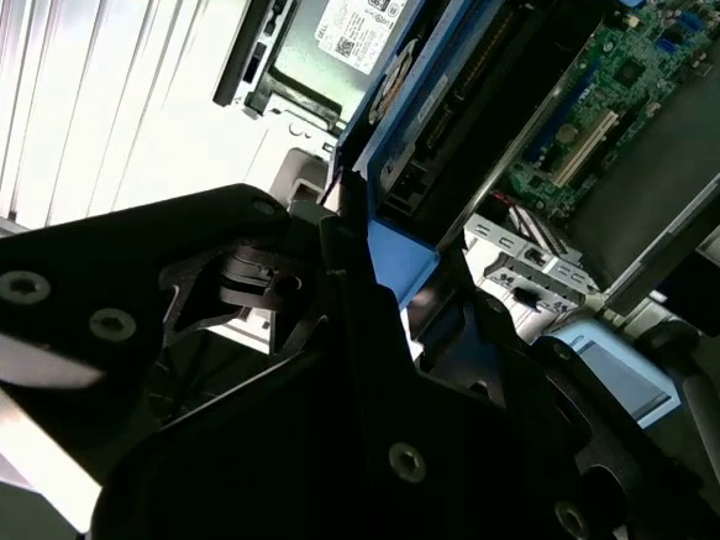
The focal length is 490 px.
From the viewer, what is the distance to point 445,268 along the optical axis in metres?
0.14

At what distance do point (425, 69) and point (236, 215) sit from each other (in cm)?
7.6

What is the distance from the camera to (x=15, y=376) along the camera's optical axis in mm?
63

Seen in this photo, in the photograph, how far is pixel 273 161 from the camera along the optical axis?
0.52 metres

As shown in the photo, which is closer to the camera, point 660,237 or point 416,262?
point 416,262

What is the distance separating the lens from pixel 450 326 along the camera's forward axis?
125 millimetres

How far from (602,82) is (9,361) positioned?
0.51 meters

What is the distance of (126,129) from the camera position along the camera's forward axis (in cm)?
50.3

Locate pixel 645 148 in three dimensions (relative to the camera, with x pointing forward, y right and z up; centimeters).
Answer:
(45.0, 26.8, 11.4)

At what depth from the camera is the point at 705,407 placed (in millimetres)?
564

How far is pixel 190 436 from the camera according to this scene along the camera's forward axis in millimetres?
63

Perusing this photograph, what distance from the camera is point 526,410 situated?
88mm

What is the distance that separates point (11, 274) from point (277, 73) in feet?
0.93

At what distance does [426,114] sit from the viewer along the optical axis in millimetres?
133

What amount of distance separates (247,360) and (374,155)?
1.66 m

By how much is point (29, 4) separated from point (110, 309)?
524mm

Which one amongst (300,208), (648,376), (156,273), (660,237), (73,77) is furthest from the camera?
(648,376)

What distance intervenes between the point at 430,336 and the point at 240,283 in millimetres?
53

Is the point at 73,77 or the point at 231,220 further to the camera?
the point at 73,77

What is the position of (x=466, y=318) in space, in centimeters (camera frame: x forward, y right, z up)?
(12.0, 2.6, -1.2)

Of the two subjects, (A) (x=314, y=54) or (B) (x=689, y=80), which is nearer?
(A) (x=314, y=54)

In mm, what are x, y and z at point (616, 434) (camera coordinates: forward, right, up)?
(101, 53, -34)

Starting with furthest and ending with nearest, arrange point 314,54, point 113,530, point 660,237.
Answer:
1. point 660,237
2. point 314,54
3. point 113,530
